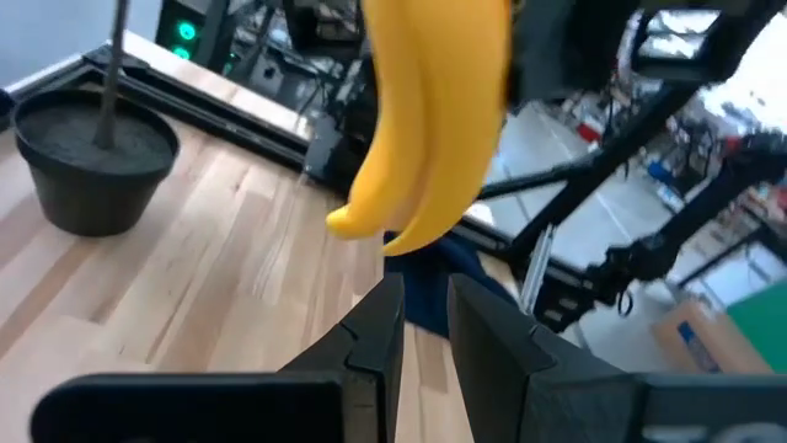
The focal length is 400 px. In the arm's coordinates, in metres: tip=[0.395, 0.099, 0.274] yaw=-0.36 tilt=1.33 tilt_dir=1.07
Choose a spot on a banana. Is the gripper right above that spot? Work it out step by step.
Banana: pixel (433, 108)
Where the gripper would land: below the picture
Gap right in the picture ≈ -0.025 m
Gap up in the picture ≈ 0.010 m
Picture right, in the arm's axes = (cos(yaw), sin(yaw)) = (cos(-0.36), sin(-0.36)) = (0.936, -0.352)
Picture up, in the arm's axes = (-sin(yaw), cos(yaw)) = (0.352, 0.936)
Move = gap right × picture right + gap up × picture up = -0.025 × (0.936, -0.352) + 0.010 × (0.352, 0.936) = (-0.020, 0.018) m
New position = tip + move = (0.395, 0.099) + (-0.020, 0.018) = (0.375, 0.117) m
Length of the move = √((-0.020)² + 0.018²) = 0.027 m
Lined up (within 0.02 m)? 0.027 ≥ 0.02, so no
